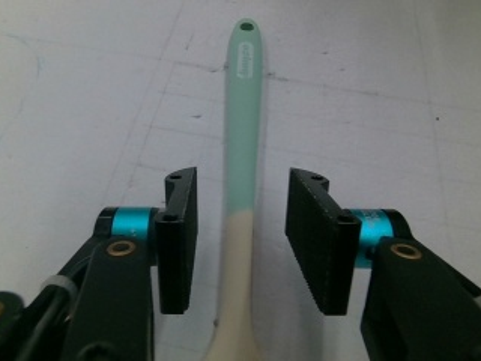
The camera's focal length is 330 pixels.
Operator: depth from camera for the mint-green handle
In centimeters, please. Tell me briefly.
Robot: Along the camera's viewing axis, the mint-green handle is 14.5 centimetres out.
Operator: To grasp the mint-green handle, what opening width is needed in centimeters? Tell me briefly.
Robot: The breadth of the mint-green handle is about 1.4 centimetres.
